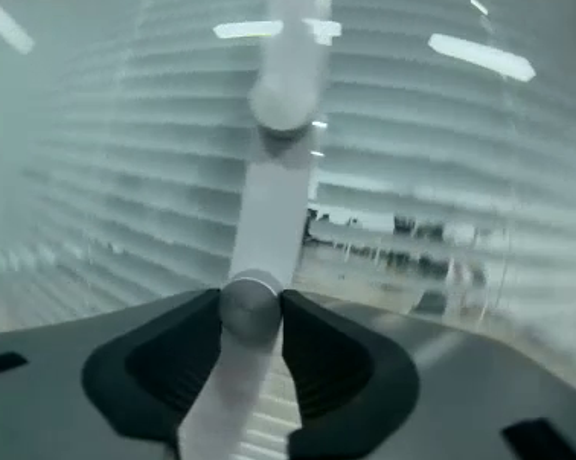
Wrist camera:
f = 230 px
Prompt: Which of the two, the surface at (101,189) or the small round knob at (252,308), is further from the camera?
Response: The farther one is the surface at (101,189).

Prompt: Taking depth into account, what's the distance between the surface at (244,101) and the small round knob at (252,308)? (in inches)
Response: 5.5 in or so.

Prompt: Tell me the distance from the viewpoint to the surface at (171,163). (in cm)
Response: 16.2 cm or so.

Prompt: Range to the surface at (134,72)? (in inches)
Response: I'd say 6.1 in.

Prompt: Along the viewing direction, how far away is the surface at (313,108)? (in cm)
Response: Somewhere near 10.2 cm.

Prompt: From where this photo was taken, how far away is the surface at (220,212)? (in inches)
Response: Approximately 6.3 in.

